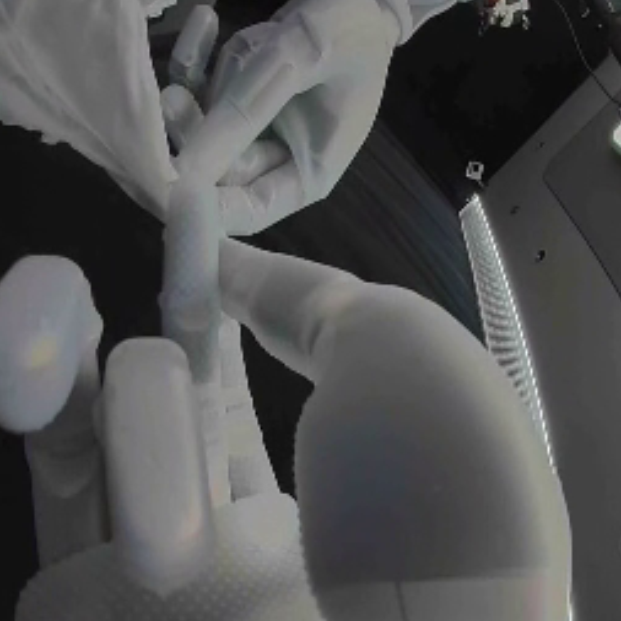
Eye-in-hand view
sensor-to-pixel x=418, y=146 distance ... 7.8 feet
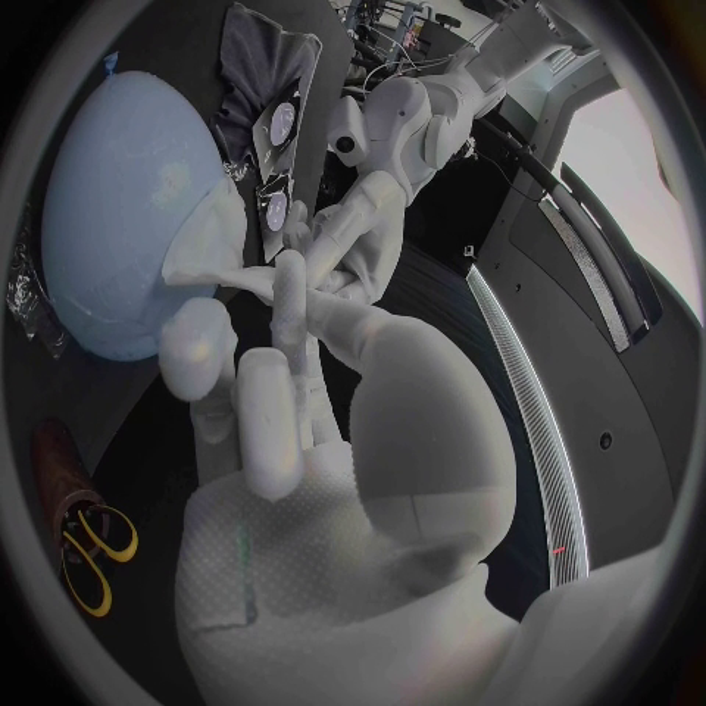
sensor-to-pixel x=496, y=291 distance ... 5.6 feet
